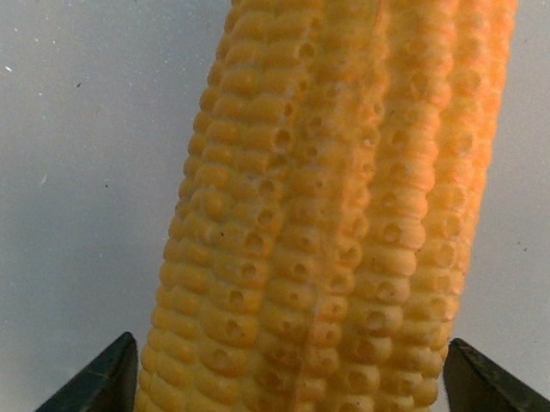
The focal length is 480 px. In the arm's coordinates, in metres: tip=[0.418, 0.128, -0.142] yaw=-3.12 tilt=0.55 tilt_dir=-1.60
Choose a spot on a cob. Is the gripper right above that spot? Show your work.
Cob: at (324, 253)
Where the gripper would land: (289, 353)
Gap right in the image ≈ 0.000 m
Gap up in the image ≈ 0.021 m
Image right, in the arm's axes = (cos(yaw), sin(yaw)) = (cos(-3.12), sin(-3.12)) = (-1.000, -0.022)
Image up, in the arm's axes = (-sin(yaw), cos(yaw)) = (0.022, -1.000)
Move = gap right · image right + gap up · image up = 0.000 · (-1.000, -0.022) + 0.021 · (0.022, -1.000) = (0.000, -0.021) m
New position = tip + move = (0.418, 0.128) + (0.000, -0.021) = (0.418, 0.107) m
Length of the move = √(0.000² + (-0.021)²) = 0.021 m
Lined up (within 0.02 m)? 0.021 ≥ 0.02, so no
